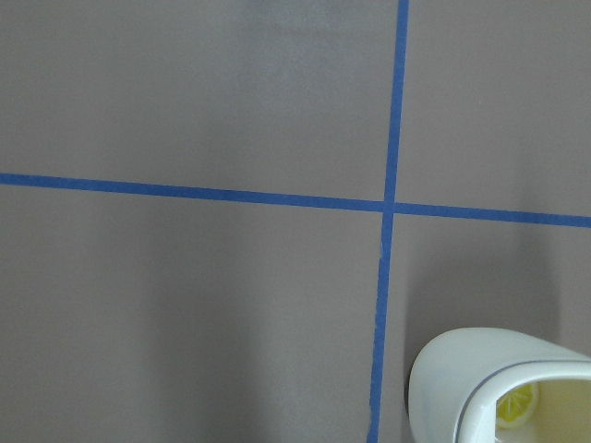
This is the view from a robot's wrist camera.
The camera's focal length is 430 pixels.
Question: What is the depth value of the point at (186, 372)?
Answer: 38.2 centimeters

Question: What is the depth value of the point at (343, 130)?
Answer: 39.1 centimeters

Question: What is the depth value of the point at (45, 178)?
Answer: 38.2 centimeters

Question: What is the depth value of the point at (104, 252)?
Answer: 38.2 centimeters

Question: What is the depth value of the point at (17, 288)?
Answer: 37.9 centimeters

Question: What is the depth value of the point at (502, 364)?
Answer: 27.0 centimeters

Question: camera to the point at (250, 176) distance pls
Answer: 38.7 centimeters

